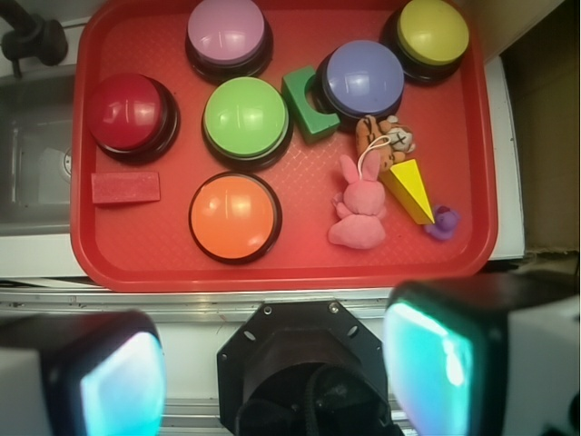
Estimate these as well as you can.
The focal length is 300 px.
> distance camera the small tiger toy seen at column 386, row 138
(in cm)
26.3 cm.
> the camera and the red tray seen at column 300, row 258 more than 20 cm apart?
Yes.
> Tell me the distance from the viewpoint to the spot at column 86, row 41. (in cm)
28.6 cm.
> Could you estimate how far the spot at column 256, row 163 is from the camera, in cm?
27.9 cm.
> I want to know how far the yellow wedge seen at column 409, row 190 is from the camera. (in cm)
26.3 cm.
